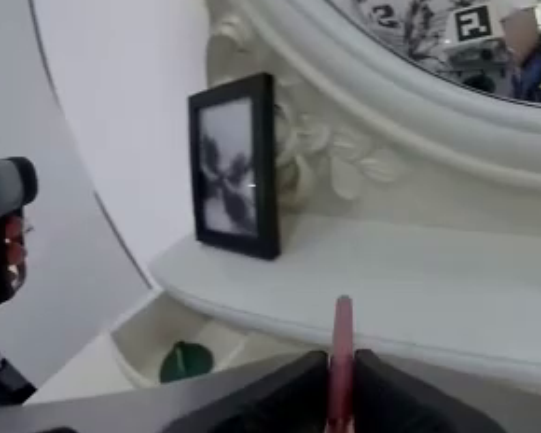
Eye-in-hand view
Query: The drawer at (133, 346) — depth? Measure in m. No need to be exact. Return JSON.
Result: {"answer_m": 0.27}
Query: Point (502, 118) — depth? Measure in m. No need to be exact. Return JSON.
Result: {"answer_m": 0.13}
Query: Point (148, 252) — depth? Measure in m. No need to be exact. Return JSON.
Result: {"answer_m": 0.96}
